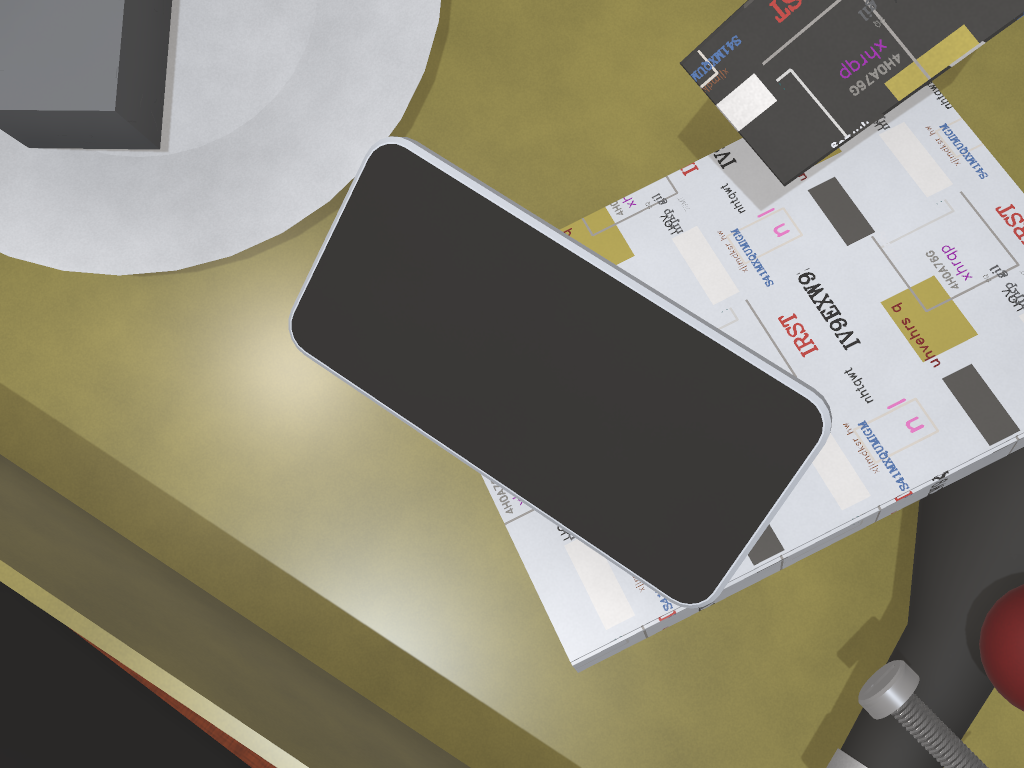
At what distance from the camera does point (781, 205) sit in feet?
1.221

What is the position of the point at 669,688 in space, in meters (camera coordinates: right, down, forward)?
(0.056, 0.109, 0.404)

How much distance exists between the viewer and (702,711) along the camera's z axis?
403 millimetres

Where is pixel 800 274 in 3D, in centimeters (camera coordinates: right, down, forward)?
(9.2, -3.5, 36.1)

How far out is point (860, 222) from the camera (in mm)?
365

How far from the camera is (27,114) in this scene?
1.250ft

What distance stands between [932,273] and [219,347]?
248 mm

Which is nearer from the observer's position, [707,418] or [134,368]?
[707,418]

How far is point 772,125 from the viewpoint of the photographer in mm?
274

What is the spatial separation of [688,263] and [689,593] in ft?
0.364

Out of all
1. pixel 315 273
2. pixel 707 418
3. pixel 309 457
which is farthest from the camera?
pixel 309 457

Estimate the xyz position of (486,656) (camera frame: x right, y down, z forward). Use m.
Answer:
(-0.009, 0.097, 0.404)

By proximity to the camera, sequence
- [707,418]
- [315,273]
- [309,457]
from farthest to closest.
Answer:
1. [309,457]
2. [315,273]
3. [707,418]

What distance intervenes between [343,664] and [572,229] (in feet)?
0.569

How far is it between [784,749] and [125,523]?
0.817ft

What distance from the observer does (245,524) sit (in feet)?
1.340

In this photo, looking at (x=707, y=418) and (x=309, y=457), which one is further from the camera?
(x=309, y=457)

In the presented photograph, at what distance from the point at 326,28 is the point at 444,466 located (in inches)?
6.69

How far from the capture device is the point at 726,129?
429 mm

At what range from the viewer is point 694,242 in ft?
1.223

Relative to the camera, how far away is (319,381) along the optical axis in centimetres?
41.5

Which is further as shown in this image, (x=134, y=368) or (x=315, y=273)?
(x=134, y=368)
